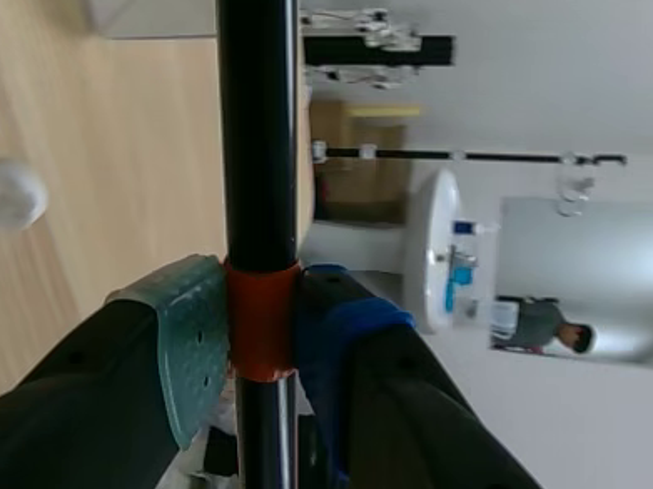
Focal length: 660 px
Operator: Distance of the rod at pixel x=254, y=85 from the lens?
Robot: 0.09 m
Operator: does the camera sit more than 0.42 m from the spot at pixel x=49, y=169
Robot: No
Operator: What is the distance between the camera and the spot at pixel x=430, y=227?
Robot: 2.39 m
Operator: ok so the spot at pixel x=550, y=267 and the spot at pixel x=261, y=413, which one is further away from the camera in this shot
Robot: The spot at pixel x=550, y=267
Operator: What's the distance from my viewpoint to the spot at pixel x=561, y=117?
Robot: 2.35 m
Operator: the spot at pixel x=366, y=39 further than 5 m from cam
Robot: No
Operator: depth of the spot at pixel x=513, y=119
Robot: 2.42 m
